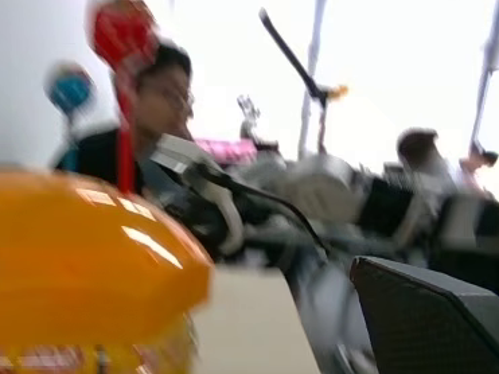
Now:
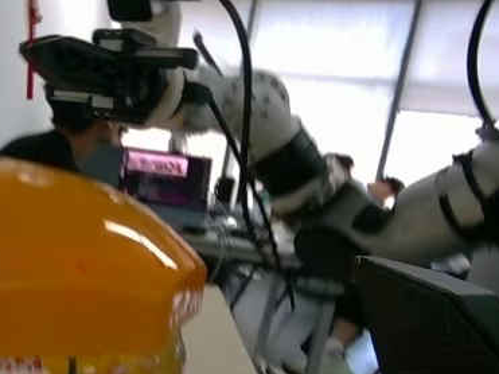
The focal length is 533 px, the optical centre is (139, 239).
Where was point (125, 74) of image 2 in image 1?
moved
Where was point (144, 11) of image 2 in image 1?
moved
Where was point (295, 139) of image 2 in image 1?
moved
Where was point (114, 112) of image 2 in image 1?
moved
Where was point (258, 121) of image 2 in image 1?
moved
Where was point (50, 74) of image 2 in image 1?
moved
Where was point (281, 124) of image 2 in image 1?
moved
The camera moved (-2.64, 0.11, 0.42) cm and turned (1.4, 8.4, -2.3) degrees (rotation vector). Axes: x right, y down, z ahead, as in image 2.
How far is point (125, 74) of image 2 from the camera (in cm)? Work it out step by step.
In image 1: it moved, so can't triangulate
Estimated depth ~ 37.5 cm
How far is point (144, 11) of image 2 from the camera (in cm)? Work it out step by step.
In image 1: it moved, so can't triangulate
Estimated depth ~ 37.8 cm
